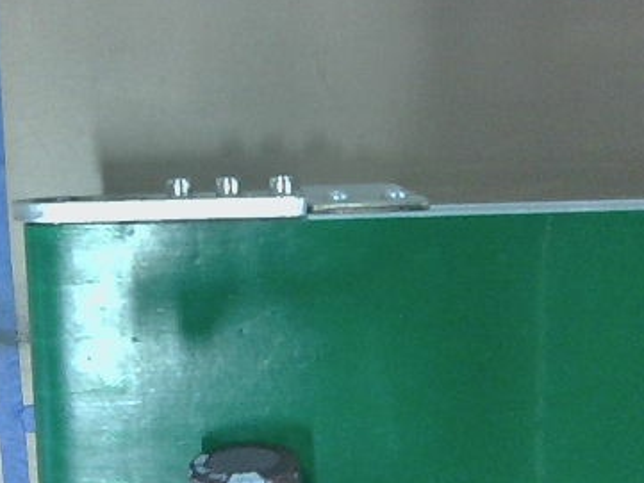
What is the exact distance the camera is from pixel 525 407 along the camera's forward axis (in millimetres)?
239

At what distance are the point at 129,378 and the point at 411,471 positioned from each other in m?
0.084

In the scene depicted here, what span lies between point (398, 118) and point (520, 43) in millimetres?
49

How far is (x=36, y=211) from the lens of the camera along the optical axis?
8.63 inches

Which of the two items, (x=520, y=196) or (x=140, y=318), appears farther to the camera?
(x=520, y=196)

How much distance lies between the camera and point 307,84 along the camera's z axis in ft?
0.954

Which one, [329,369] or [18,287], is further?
[18,287]

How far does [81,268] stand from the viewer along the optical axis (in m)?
0.225

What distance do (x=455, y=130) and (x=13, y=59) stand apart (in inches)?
6.24

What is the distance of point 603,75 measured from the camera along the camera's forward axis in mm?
296

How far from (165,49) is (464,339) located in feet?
0.471

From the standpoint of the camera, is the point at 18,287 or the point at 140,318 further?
the point at 18,287

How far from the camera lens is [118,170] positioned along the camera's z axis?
0.290 meters

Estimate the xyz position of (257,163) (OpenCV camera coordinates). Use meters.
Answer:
(-0.023, -0.028, 0.293)

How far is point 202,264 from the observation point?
0.228 meters

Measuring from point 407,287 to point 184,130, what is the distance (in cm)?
10.6

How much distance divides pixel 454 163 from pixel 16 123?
6.15 inches

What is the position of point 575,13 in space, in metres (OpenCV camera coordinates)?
(0.087, -0.079, 0.293)

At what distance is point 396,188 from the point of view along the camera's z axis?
0.973ft

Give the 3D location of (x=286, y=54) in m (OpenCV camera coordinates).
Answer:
(-0.013, -0.066, 0.289)

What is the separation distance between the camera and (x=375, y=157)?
0.968 ft
